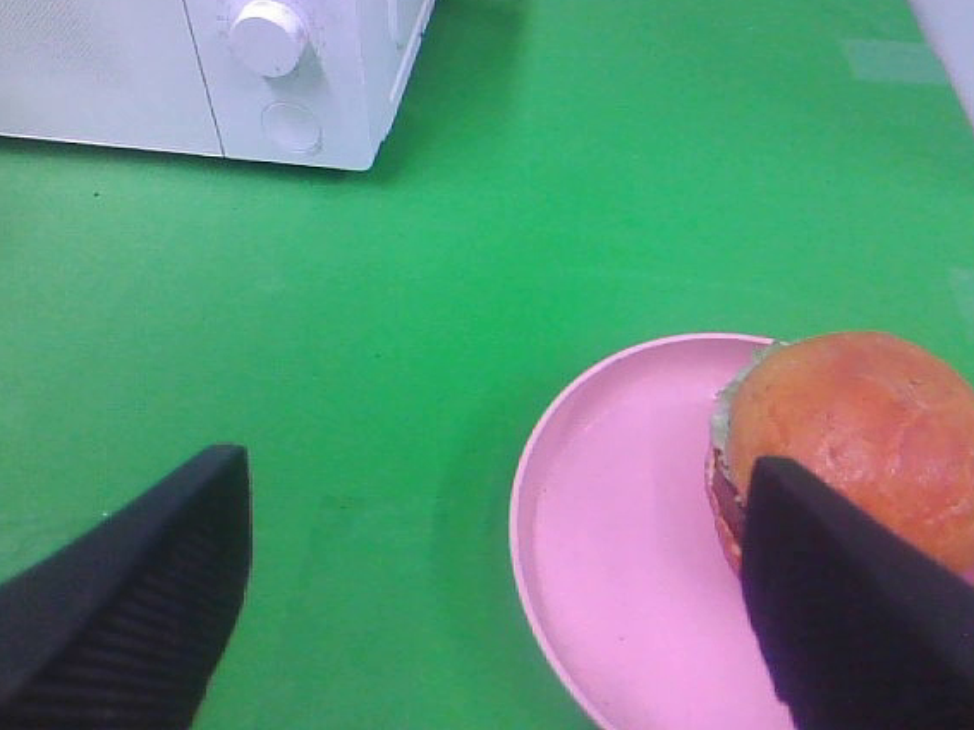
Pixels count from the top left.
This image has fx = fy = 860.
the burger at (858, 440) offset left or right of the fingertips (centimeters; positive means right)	12.1
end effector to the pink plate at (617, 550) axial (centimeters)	20.5
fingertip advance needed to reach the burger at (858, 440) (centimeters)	14.8
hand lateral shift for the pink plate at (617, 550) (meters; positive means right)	0.052
